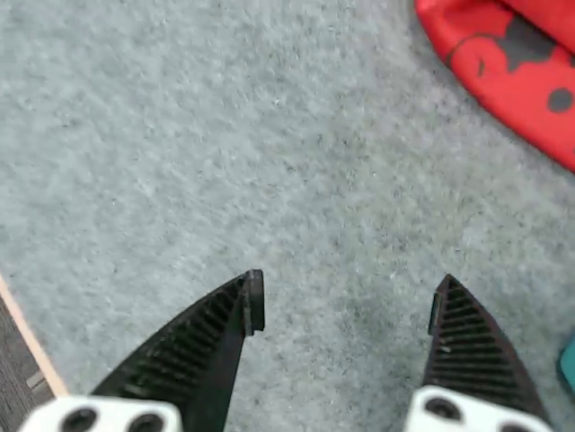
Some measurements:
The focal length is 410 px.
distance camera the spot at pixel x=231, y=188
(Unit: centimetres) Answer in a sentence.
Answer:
The spot at pixel x=231, y=188 is at a depth of 18.8 cm.
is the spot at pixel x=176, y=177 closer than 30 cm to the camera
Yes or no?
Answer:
Yes
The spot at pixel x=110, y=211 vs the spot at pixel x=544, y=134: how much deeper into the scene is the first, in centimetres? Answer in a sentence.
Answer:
How much farther the spot at pixel x=110, y=211 is than the spot at pixel x=544, y=134 from the camera: 4.0 cm.
